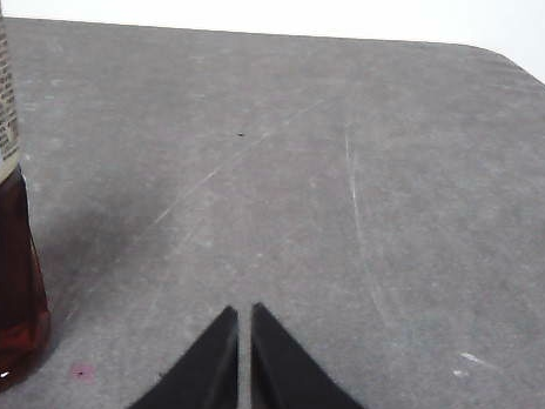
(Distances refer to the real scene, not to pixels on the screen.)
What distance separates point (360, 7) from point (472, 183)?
1.132 feet

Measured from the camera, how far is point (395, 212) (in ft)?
1.25

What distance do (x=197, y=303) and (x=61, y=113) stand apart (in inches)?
9.72

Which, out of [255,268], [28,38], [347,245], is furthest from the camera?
[28,38]

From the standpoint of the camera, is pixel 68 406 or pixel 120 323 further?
pixel 120 323

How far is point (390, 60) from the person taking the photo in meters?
0.67

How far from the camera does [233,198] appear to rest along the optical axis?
1.215 ft

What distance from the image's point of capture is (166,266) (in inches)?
11.99

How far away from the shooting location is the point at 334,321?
11.30 inches

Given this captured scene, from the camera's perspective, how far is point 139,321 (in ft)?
0.88

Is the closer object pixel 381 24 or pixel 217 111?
pixel 217 111

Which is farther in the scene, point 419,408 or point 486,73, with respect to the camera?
point 486,73

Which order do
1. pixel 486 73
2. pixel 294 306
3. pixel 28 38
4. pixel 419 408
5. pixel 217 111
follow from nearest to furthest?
pixel 419 408 → pixel 294 306 → pixel 217 111 → pixel 28 38 → pixel 486 73

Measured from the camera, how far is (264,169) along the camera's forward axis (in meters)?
0.41

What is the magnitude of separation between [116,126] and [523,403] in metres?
0.34

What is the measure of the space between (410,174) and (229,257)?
0.18m

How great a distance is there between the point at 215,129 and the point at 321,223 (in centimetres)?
14.6

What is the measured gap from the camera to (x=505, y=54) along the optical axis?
0.73 metres

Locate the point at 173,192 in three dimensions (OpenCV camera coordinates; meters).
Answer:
(-0.069, -0.009, 0.366)

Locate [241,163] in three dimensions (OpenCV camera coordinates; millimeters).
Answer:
(-24, -32, 410)

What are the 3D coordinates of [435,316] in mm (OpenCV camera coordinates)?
(89, 62, 300)

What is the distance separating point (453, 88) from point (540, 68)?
0.22 m

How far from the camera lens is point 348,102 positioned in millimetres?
533
